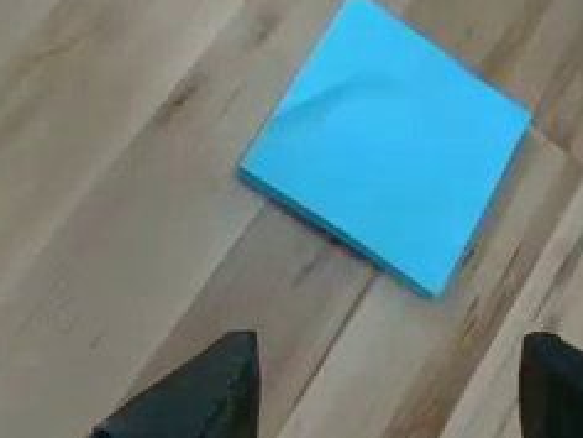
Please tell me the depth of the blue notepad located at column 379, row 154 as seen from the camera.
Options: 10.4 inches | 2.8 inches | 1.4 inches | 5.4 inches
10.4 inches
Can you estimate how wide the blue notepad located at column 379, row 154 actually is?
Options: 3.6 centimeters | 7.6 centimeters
7.6 centimeters
